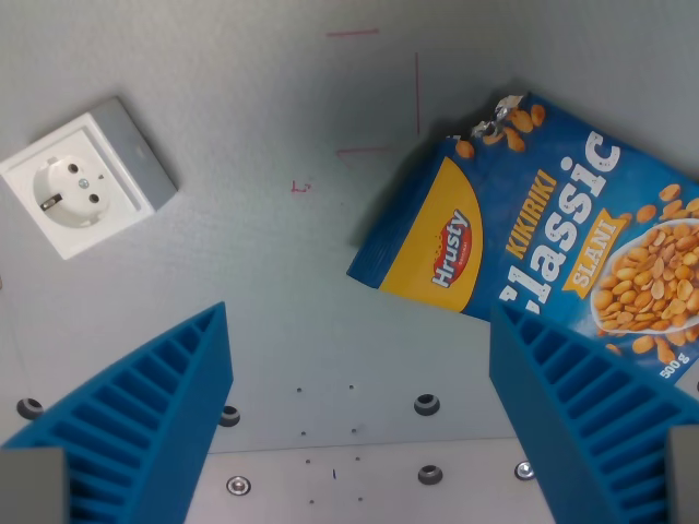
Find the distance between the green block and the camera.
Not in the image.

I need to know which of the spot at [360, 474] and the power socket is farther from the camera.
The spot at [360, 474].

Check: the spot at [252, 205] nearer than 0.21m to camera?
No.

